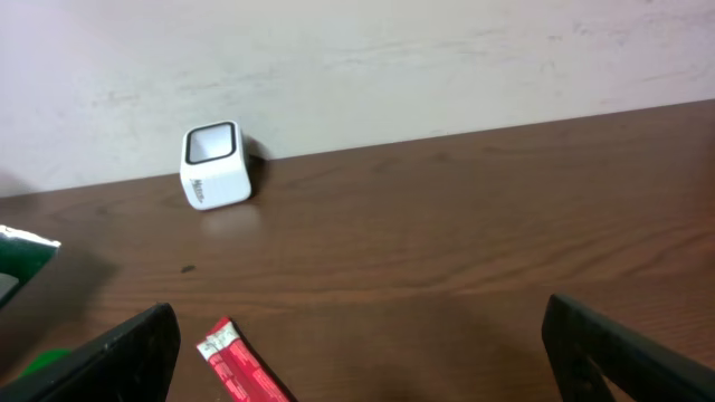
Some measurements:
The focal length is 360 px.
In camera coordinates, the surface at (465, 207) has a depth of 0.421 m.
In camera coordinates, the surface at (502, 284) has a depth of 0.313 m.
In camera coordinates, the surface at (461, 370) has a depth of 0.253 m.
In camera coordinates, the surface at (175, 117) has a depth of 0.598 m.
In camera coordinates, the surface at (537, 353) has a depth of 0.255 m.
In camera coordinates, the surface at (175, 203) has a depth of 0.545 m.
